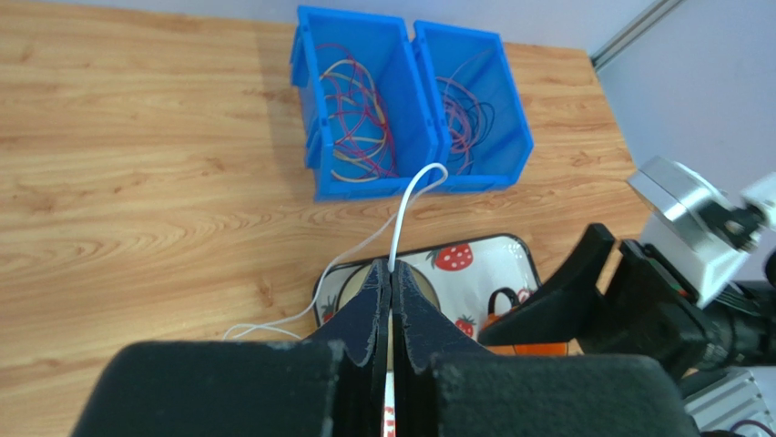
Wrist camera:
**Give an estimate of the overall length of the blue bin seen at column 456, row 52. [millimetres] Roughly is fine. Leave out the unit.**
249

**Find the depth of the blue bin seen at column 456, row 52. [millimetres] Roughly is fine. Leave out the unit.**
636

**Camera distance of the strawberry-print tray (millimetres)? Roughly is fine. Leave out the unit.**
589

